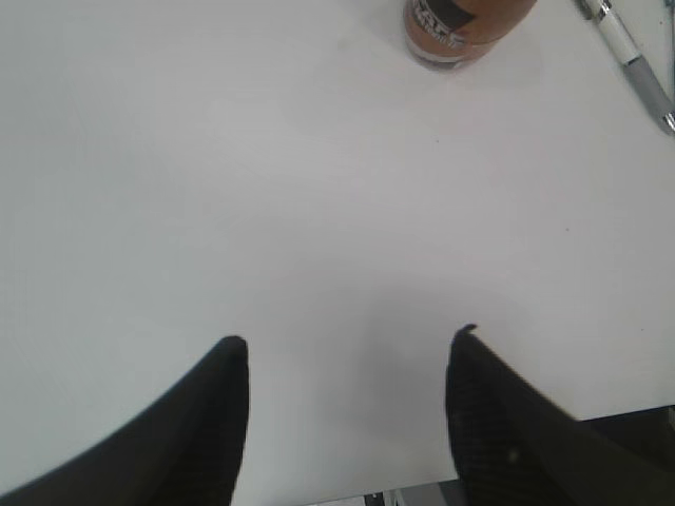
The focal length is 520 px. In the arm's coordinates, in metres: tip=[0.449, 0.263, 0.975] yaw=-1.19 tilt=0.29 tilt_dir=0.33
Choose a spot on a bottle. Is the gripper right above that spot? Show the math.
Bottle: pixel (448, 32)
Spot straight below the gripper: (338, 260)
Error right in the image ≈ 0.053 m
Error up in the image ≈ 0.123 m
Image right, in the arm's axes = (cos(yaw), sin(yaw)) = (cos(-1.19), sin(-1.19)) = (0.372, -0.928)
Image up, in the arm's axes = (-sin(yaw), cos(yaw)) = (0.928, 0.372)
Move = error right * image right + error up * image up = 0.053 * (0.372, -0.928) + 0.123 * (0.928, 0.372) = (0.134, -0.003) m
Goal = tip + move = (0.449, 0.263) + (0.134, -0.003) = (0.583, 0.260) m
Distance to move = sqrt(0.134^2 + (-0.003)^2) = 0.134 m
Lined up (within 0.02 m)? 0.134 >= 0.02, so no
